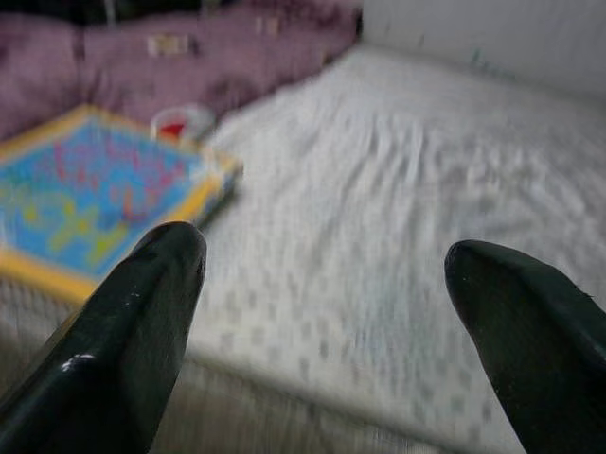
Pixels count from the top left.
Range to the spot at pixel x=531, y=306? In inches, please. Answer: 2.7 in
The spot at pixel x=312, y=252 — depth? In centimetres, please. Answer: 31.4 cm
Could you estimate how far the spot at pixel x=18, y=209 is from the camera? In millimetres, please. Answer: 260 mm
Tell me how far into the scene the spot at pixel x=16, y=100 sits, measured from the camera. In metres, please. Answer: 0.329 m
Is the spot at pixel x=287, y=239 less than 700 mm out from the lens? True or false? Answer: True
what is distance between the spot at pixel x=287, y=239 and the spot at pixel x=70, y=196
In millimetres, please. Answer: 165 mm
